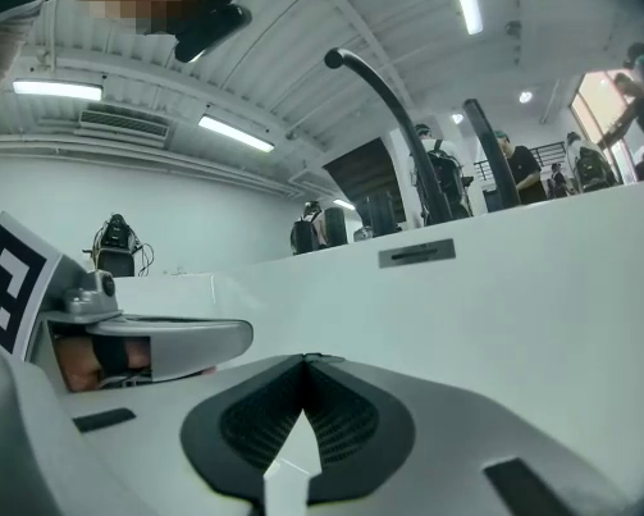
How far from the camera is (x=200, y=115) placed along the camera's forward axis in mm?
2035

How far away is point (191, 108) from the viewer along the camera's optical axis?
1.859 m

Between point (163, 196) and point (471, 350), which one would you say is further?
point (163, 196)

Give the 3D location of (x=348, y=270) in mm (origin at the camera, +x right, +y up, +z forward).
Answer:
(47, -22, 335)

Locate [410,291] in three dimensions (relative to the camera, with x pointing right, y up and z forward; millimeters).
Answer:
(128, -47, 267)

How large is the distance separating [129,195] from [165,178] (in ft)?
2.181

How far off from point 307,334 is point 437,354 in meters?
0.245

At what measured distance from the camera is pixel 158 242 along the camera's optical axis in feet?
7.706

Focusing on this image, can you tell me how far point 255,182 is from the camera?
359.0 cm

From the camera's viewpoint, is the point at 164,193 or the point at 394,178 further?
the point at 394,178

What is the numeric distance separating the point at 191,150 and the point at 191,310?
3.439 meters

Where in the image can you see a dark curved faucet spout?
[384,103]

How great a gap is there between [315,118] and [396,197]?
2.413 m

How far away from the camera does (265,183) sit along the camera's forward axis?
372.9 centimetres

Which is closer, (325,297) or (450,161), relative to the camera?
(325,297)

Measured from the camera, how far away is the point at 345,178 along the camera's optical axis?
13.256 feet

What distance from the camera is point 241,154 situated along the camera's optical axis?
123.37 inches

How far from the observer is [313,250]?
0.440 m
